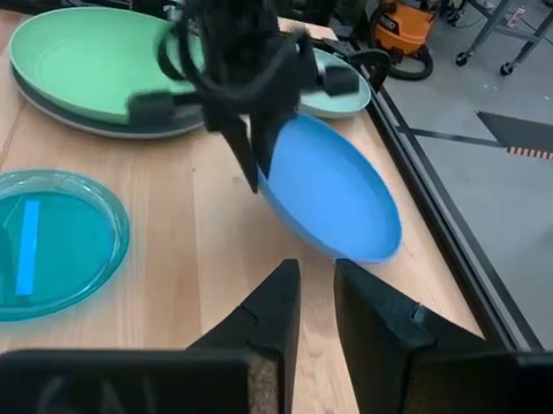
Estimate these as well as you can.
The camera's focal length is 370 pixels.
* **closer to camera (the grey plate at (x=47, y=106) vs the spot at pixel (x=88, y=25)):** the grey plate at (x=47, y=106)
* **depth reading for the spot at pixel (x=471, y=138):** 254.3 centimeters
* **the spot at pixel (x=165, y=253) camera depth:** 35.0 centimeters
* **the spot at pixel (x=88, y=25) ↔ the spot at pixel (x=360, y=33) distance:** 284.9 centimeters
* **camera depth of the spot at pixel (x=360, y=33):** 295.8 centimeters
* **the spot at pixel (x=144, y=212) depth from viewpoint:** 37.3 centimeters
